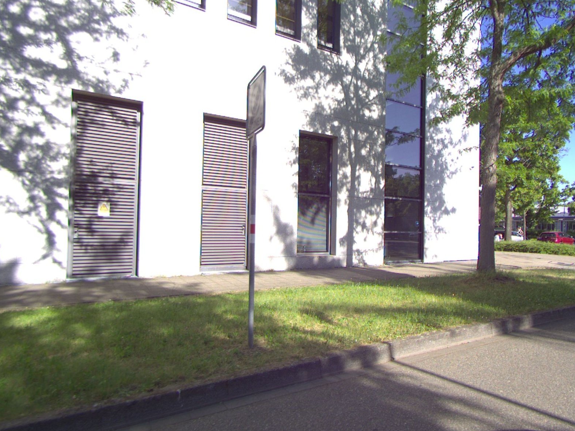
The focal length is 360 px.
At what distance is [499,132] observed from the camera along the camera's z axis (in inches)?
333

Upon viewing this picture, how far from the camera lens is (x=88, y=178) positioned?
8.83m

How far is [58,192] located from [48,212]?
0.48 m

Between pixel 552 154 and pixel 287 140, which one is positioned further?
pixel 552 154

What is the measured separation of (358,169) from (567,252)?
1449 centimetres

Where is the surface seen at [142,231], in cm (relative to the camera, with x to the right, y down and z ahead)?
(-358, 37, 909)

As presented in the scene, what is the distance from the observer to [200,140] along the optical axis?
10.1 meters

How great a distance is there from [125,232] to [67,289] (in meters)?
2.01

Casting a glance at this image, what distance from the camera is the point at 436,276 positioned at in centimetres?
928

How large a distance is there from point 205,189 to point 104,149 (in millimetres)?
2604

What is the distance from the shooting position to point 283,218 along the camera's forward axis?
11.0 meters

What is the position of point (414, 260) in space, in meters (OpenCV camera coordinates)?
(4.92, 1.65, 13.80)

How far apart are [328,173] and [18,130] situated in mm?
8332

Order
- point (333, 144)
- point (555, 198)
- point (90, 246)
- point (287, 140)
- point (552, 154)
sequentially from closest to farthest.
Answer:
point (90, 246) → point (287, 140) → point (333, 144) → point (552, 154) → point (555, 198)

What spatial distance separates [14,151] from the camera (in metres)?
7.92

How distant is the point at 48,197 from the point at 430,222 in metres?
12.6

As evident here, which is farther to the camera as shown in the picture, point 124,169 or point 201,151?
point 201,151

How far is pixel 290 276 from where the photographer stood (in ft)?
31.2

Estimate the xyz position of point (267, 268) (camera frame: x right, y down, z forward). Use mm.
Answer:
(-575, 1513, 10732)

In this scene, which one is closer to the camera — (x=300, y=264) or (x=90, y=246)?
(x=90, y=246)

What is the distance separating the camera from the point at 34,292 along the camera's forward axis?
24.4 ft

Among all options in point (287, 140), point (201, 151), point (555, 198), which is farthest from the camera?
point (555, 198)

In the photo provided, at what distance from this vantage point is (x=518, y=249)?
66.8 ft
